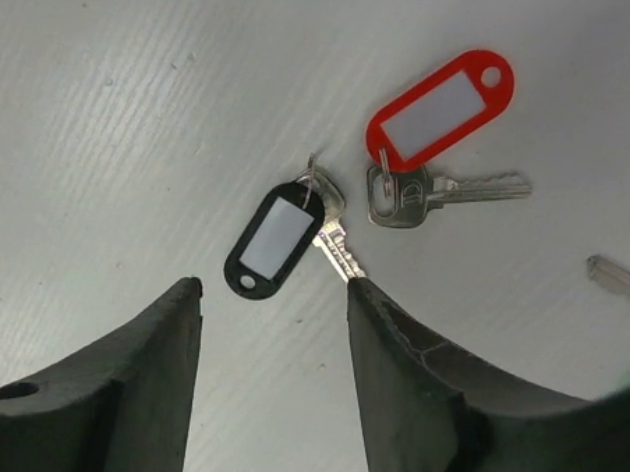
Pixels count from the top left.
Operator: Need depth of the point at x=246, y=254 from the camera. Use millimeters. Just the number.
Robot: 193
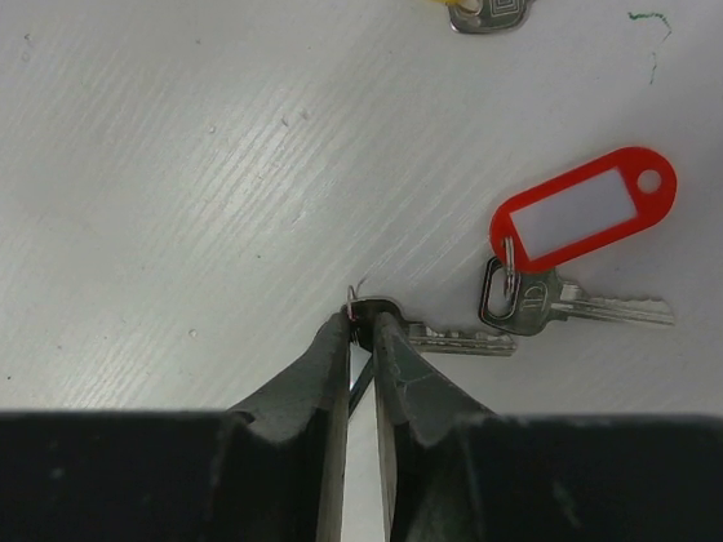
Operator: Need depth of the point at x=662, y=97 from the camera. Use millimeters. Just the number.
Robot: 124
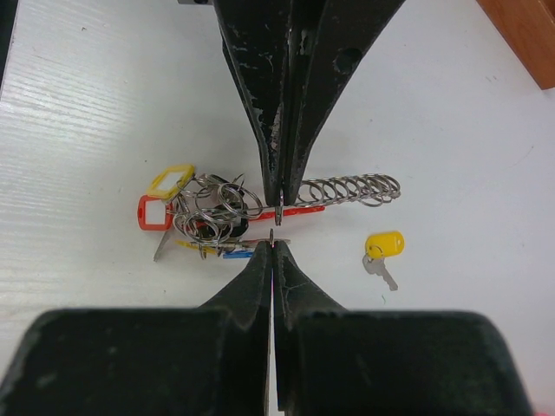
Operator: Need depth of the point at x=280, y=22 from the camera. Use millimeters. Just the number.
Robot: 86
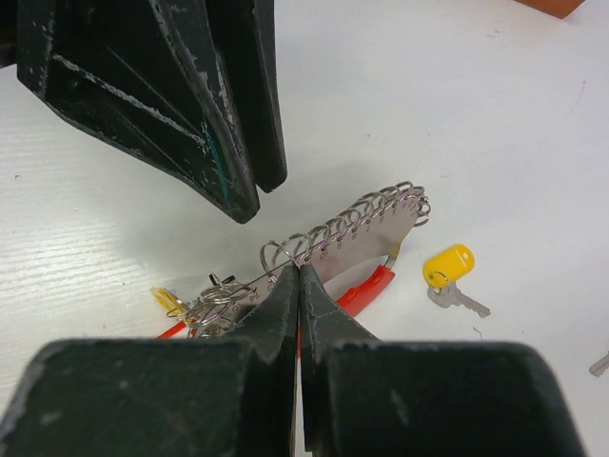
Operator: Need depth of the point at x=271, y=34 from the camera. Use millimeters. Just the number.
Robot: 130
